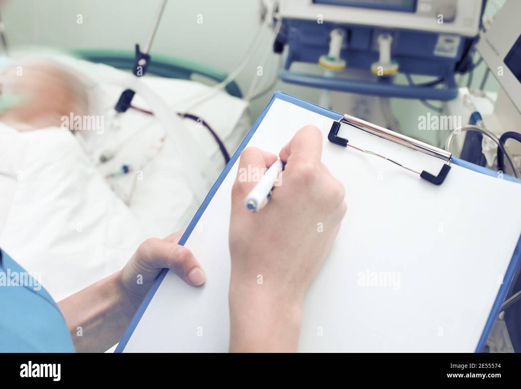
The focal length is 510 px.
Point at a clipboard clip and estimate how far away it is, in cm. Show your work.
Location: (395, 140)
Opposite edges: (333, 123), (449, 168)
Apparent size = √((449 - 333)² + (168 - 123)²) = 124 px
True size ≈ 11.5 cm
Depth = focal length × true size / apparent size = 510 × 11.5 / 124 = 47.3 cm
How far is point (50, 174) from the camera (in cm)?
70.5
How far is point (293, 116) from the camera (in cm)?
49.5
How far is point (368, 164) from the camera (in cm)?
47.3
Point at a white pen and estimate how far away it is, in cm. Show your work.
Location: (263, 187)
Opposite edges: (249, 209), (281, 161)
Apparent size = √((281 - 249)² + (209 - 161)²) = 58 px
True size ≈ 4.5 cm
Depth = focal length × true size / apparent size = 510 × 4.5 / 58 = 39.6 cm
